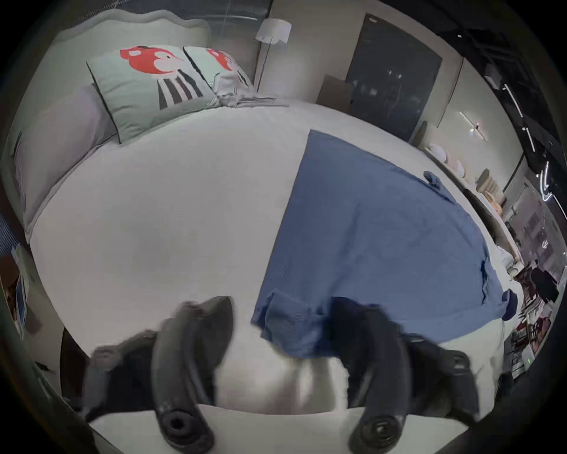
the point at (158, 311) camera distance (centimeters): 9.7
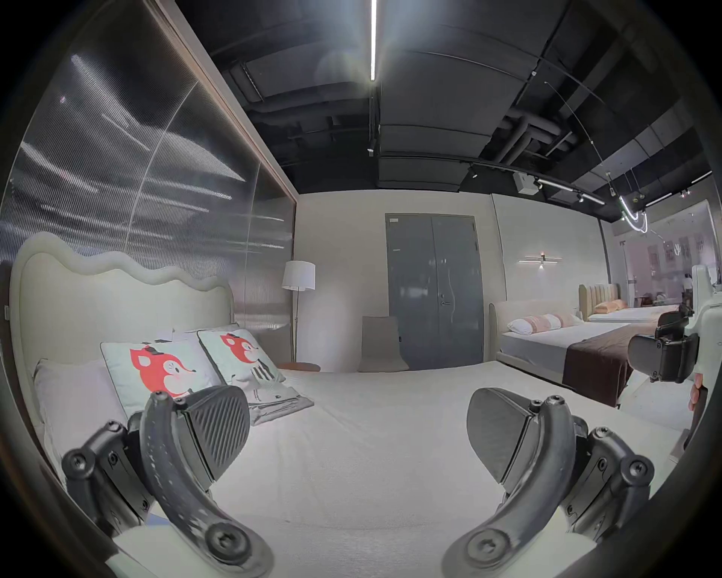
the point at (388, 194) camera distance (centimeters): 311.2
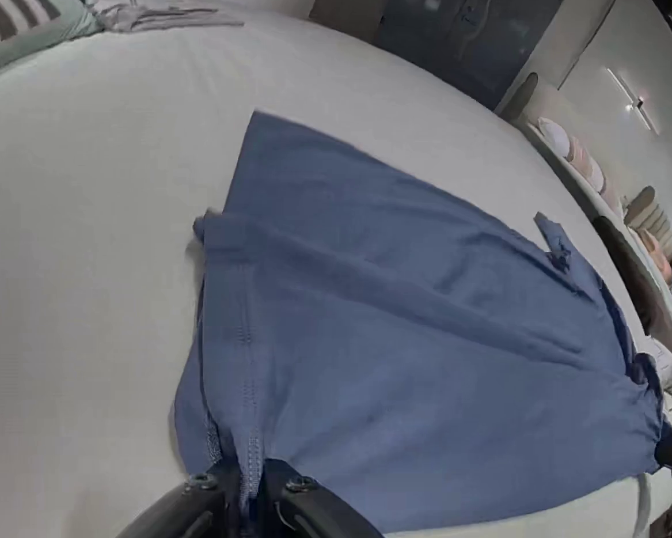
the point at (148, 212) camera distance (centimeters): 18.4
